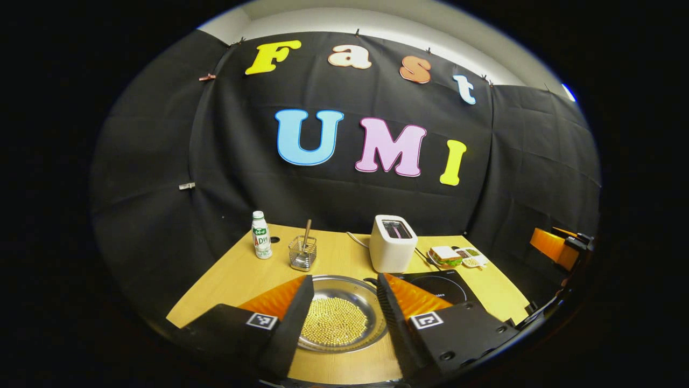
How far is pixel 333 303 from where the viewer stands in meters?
0.393

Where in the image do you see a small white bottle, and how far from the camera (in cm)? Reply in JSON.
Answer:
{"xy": [261, 242], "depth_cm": 52.9}

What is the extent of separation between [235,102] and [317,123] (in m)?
0.526

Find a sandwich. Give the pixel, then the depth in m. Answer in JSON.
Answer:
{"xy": [444, 255], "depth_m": 0.580}

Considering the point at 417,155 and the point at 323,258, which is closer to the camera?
the point at 323,258

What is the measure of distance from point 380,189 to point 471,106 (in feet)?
2.935

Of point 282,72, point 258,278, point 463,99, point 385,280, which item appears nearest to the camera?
point 385,280

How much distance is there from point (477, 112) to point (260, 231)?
55.33 inches

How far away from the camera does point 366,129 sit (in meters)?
0.797

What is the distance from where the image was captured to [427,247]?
2.400ft

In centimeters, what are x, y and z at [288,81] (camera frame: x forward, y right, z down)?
(67.7, -31.4, -69.1)

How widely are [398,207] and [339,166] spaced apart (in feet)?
1.330

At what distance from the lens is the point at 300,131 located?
0.775 m

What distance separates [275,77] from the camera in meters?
0.657

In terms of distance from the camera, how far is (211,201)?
2.546ft

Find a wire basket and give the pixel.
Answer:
[302,253]

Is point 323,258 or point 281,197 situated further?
point 281,197

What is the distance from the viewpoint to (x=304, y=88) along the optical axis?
2.298 ft

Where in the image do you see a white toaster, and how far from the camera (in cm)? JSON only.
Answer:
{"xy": [392, 250], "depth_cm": 50.8}

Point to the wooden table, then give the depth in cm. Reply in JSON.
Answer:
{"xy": [231, 277], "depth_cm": 40.7}

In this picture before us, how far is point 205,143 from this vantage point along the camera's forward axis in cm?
71.1

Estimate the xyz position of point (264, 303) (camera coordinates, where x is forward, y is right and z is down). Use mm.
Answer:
(84, -56, 79)
